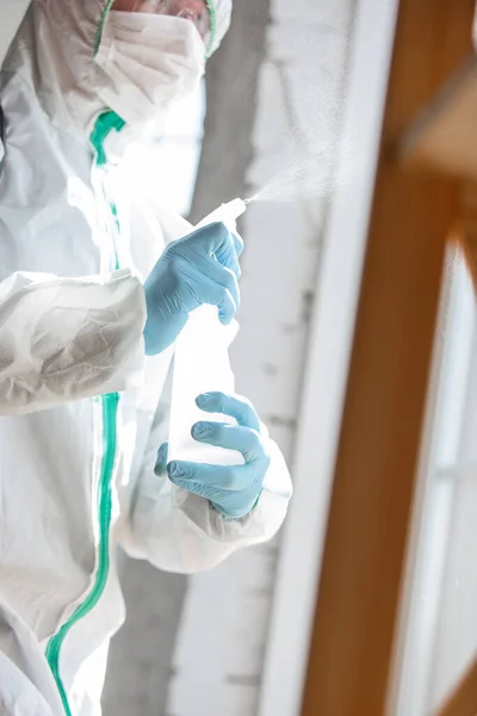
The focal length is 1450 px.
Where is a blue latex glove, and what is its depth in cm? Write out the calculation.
Position in the image: (191, 283)
Edge pixels: (146, 353), (230, 234)
Size in pixels = sqrt((230 - 146)^2 + (353 - 234)^2) = 146 px
True size: about 13.8 cm
Depth = focal length * true size / size in pixels = 1450 * 13.8 / 146 = 137.1 cm
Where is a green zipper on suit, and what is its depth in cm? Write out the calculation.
Position in the image: (109, 465)
Edge pixels: (70, 714), (118, 117)
Size in pixels = sqrt((118 - 70)^2 + (714 - 117)^2) = 599 px
True size: about 58.8 cm
Depth = focal length * true size / size in pixels = 1450 * 58.8 / 599 = 142.3 cm
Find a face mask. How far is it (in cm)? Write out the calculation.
Position in the image: (148, 63)
Edge pixels: (110, 107), (185, 19)
Size in pixels = sqrt((185 - 110)^2 + (107 - 19)^2) = 116 px
True size: about 11.7 cm
Depth = focal length * true size / size in pixels = 1450 * 11.7 / 116 = 146.2 cm
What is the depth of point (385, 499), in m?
1.487
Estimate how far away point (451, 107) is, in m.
1.360
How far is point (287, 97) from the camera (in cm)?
170.5
